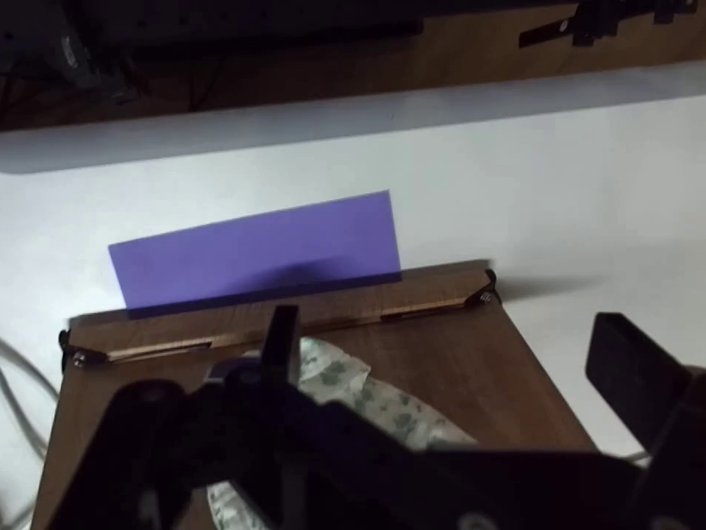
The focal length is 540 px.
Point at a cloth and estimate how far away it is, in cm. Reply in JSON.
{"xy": [334, 372], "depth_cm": 41.6}
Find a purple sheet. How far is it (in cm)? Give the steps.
Pixel: (315, 245)
Endpoints: (120, 284), (395, 234)
Apparent size = √((395 - 120)² + (284 - 234)²) = 280 px
True size ≈ 25.4 cm
Distance = focal length · true size / apparent size = 540 · 25.4 / 280 = 49.0 cm
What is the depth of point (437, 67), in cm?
121.0
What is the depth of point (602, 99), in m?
0.525
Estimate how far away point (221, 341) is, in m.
0.465
